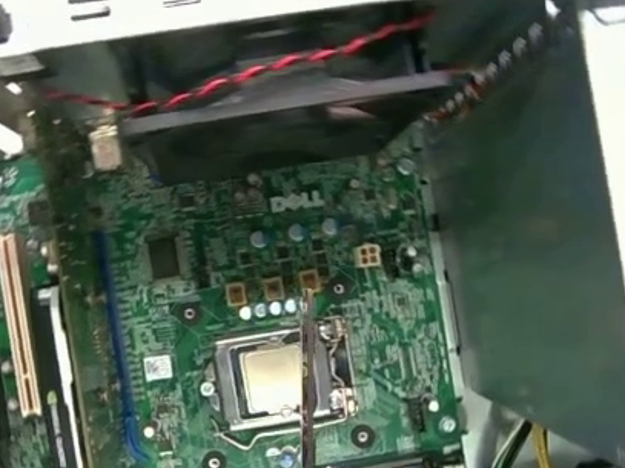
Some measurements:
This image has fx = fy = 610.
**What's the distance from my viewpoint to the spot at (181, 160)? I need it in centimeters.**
20.5

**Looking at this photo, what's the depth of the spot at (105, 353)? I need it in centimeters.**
25.8

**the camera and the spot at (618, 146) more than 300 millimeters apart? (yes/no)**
No.

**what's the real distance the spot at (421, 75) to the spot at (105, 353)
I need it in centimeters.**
17.7

